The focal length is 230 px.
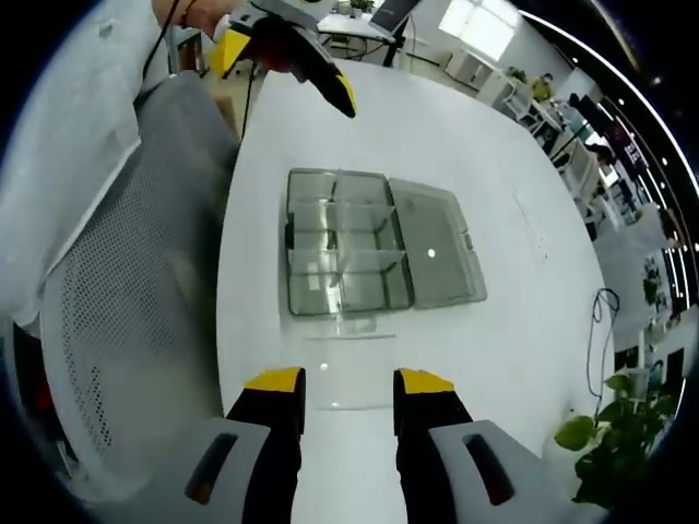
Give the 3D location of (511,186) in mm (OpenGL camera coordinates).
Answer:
(395, 199, -441)

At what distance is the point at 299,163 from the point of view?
1.008 feet

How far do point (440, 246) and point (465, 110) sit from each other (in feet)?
2.063

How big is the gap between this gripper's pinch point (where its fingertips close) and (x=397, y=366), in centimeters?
12.7

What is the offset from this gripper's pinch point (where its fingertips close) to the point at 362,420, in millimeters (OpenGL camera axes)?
(8, -99, -78)

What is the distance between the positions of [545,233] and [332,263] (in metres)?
0.533

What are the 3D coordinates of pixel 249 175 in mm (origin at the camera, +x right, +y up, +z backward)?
(-140, 127, -281)

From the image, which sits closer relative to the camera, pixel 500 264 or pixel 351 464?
pixel 351 464

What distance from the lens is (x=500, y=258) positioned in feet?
1.093

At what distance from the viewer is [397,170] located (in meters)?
0.345

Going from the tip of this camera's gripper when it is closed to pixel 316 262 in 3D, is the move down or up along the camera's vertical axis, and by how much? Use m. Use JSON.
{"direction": "up", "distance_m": 0.067}

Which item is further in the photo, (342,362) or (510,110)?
(510,110)

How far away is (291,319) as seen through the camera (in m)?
0.228

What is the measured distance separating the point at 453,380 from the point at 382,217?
0.217 m

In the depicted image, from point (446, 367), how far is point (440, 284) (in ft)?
0.336

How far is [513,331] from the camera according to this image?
0.941ft

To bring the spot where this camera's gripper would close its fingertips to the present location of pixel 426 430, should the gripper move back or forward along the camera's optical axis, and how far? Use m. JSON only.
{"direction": "back", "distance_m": 0.070}

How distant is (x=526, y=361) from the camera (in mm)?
273

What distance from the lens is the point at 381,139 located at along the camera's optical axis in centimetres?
37.1

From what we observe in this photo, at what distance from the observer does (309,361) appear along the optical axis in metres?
0.216

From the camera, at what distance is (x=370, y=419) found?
0.673ft

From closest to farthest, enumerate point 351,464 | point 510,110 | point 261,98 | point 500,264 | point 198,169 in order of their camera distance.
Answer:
point 351,464 < point 198,169 < point 500,264 < point 261,98 < point 510,110

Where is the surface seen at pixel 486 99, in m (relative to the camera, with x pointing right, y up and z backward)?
(2.130, 2.621, -2.431)

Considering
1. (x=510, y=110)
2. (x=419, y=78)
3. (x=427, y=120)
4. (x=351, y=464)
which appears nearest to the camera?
(x=351, y=464)

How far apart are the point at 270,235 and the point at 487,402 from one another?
1.180 feet

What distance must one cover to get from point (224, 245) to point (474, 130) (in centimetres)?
67.9
